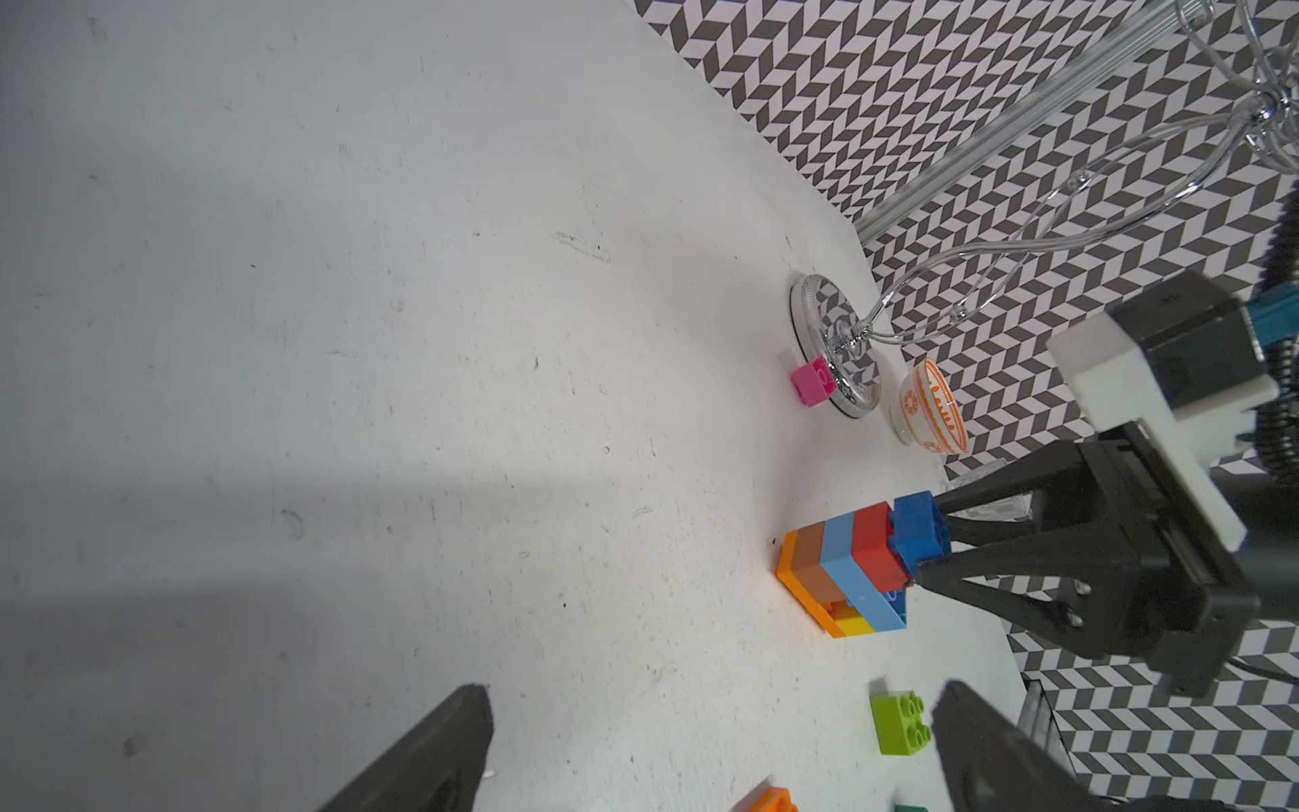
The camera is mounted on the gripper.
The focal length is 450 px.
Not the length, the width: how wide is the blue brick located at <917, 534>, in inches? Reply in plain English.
To grasp the blue brick located at <917, 534>, the gripper must open about 1 in.

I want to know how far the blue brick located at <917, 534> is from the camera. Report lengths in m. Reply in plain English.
The range from the camera to the blue brick located at <917, 534> is 0.23 m.

